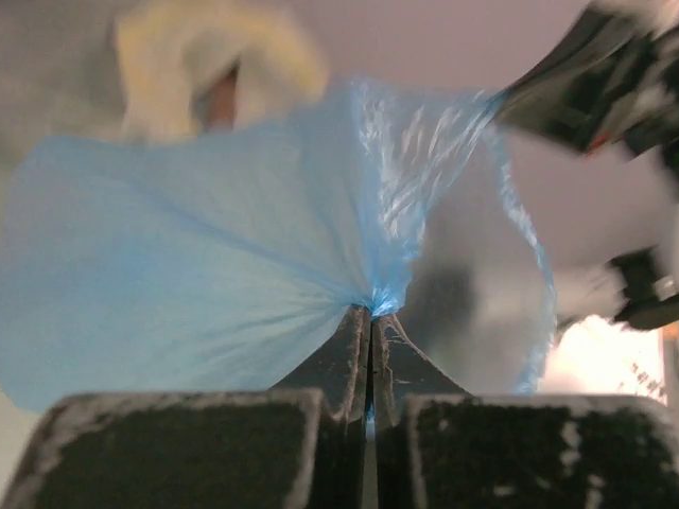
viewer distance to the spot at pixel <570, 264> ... 34.0 in
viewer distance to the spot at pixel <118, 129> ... 22.6 in
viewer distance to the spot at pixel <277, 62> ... 22.4 in
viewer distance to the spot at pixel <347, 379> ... 3.3 in
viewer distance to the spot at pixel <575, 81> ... 12.3 in
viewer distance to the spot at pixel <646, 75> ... 12.3 in
